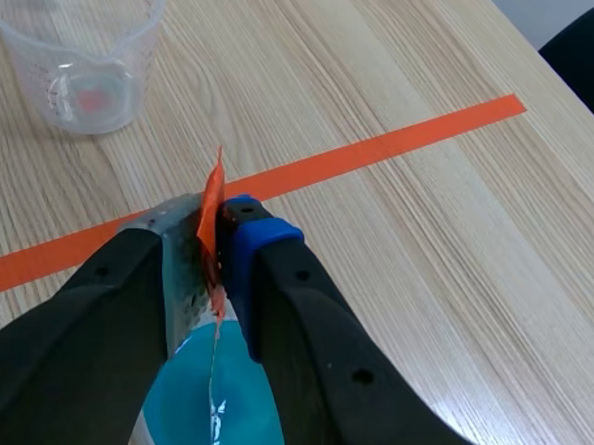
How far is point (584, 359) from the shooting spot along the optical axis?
0.346m

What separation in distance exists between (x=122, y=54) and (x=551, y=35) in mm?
986

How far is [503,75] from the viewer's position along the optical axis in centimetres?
45.6

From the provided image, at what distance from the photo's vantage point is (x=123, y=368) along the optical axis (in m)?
0.089

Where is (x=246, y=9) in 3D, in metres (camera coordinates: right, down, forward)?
(-0.042, -0.176, 0.414)

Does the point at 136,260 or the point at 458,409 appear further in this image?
the point at 458,409

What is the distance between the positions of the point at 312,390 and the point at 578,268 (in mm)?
370

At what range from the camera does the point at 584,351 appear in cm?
34.8

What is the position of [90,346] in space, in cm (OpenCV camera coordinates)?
(-3.2, 1.9, 7.7)

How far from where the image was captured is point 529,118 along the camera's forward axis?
0.439 meters

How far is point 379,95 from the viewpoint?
407 mm

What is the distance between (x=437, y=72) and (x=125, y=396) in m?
0.408

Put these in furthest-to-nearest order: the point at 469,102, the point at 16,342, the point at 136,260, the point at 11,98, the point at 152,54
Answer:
1. the point at 469,102
2. the point at 11,98
3. the point at 152,54
4. the point at 136,260
5. the point at 16,342

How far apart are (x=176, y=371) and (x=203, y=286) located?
0.508 feet

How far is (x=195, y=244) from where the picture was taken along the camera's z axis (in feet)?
0.386

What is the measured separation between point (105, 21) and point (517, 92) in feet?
1.135

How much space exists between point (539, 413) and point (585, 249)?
0.135 m

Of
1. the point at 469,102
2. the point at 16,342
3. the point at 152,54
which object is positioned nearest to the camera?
the point at 16,342

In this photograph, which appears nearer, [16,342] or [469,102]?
[16,342]

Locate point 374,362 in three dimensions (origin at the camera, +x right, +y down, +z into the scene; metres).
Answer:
(0.010, 0.019, 0.070)

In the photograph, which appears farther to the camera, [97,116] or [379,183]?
[379,183]

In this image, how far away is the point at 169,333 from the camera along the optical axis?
0.110 meters

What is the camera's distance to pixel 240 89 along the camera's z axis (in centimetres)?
37.5
